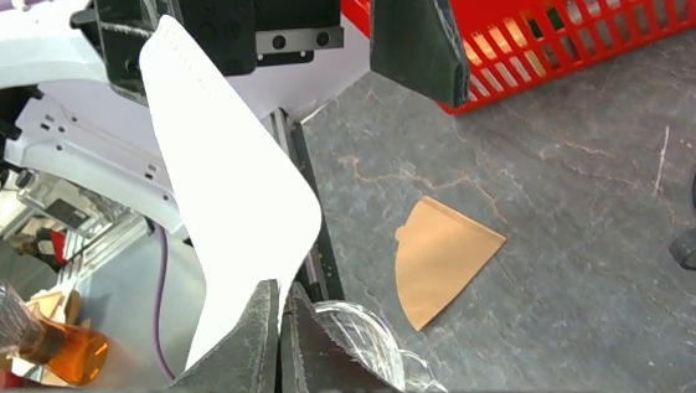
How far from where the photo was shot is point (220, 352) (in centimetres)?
8.9

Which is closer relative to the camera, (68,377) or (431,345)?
(431,345)

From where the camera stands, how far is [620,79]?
53.7 centimetres

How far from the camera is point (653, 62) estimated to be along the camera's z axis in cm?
52.8

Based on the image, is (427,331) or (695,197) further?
(427,331)

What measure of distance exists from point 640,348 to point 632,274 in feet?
0.193

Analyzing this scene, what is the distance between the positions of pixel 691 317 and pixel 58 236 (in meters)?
1.057

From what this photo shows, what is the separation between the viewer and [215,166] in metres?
0.143

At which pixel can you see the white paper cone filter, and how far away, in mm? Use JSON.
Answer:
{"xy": [235, 179], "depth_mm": 139}

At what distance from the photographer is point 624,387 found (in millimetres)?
391

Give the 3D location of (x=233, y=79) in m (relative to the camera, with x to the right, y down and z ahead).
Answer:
(-0.180, -0.182, 0.833)

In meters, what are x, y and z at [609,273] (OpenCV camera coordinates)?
(0.204, 0.061, 0.442)

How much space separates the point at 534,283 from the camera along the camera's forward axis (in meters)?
0.472

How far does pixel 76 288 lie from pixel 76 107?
35.6 cm

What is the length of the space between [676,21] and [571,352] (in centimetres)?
30.7

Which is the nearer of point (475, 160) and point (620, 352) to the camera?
point (620, 352)

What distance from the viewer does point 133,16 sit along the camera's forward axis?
0.193m

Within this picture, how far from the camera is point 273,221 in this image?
131 millimetres
